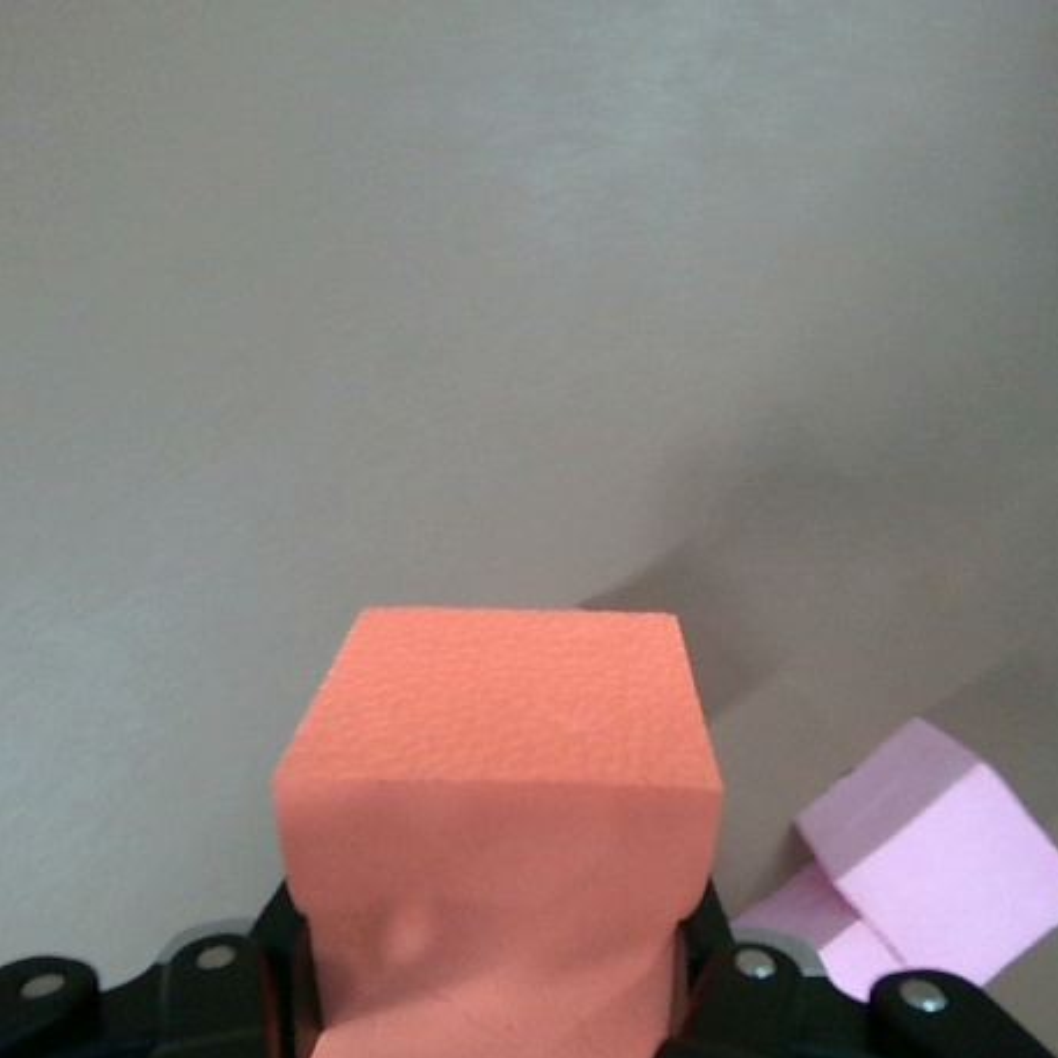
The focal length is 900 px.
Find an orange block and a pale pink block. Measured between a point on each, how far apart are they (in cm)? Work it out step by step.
Orange block: at (495, 787), depth ≈ 11.7 cm
Pale pink block: at (929, 845), depth ≈ 28.6 cm
Difference in the image plane ≈ 14.0 cm
Depth difference = 28.6 − 11.7 = 16.9 cm
Distance = √(difference in the image plane² + depth difference²) = √(14.0² + 16.9²) = 21.9 cm
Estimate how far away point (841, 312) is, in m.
0.320
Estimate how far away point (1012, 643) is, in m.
0.339
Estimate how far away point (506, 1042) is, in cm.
13.2
